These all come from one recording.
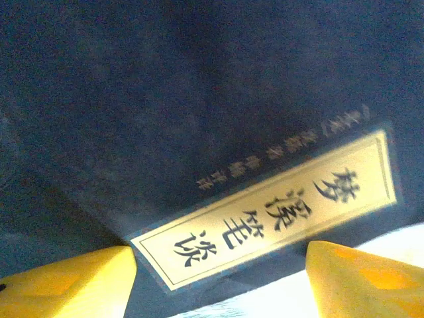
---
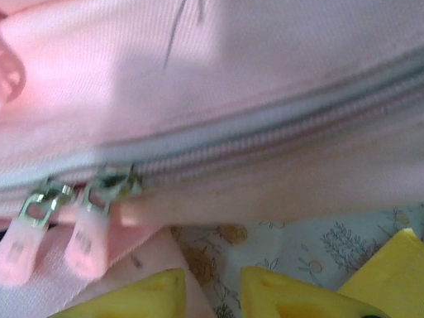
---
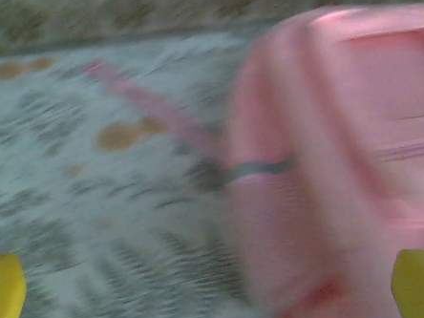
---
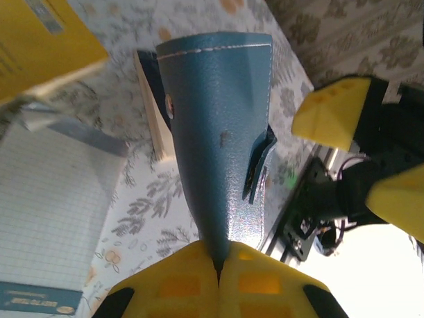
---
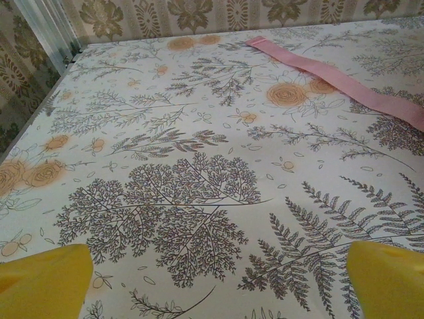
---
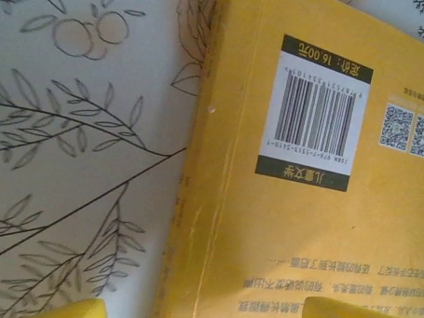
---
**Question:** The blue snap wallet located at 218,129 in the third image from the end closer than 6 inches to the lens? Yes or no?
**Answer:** yes

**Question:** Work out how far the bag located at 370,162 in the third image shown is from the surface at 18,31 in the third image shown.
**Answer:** ~18.2 inches

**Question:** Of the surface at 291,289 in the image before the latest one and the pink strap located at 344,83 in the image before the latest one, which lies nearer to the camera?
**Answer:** the surface at 291,289 in the image before the latest one

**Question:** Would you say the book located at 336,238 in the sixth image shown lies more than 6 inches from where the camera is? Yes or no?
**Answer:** no

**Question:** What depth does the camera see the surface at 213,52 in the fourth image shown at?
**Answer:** ~2.4 inches

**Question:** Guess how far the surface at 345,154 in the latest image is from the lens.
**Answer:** ~4.5 inches

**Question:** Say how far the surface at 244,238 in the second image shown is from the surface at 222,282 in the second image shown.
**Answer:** ~1.4 inches

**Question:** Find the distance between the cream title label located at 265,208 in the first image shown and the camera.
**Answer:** ~3.4 inches

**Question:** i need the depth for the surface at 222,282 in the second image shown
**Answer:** ~7.7 inches

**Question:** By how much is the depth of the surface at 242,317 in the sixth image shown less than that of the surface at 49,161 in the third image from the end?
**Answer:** 4.4 inches

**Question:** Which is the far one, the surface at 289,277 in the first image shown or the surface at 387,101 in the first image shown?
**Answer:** the surface at 289,277 in the first image shown

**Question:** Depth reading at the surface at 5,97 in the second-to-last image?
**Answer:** ~13.0 inches

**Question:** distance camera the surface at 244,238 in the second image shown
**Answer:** ~8.6 inches

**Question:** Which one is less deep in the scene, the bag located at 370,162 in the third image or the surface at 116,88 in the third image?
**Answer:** the bag located at 370,162 in the third image

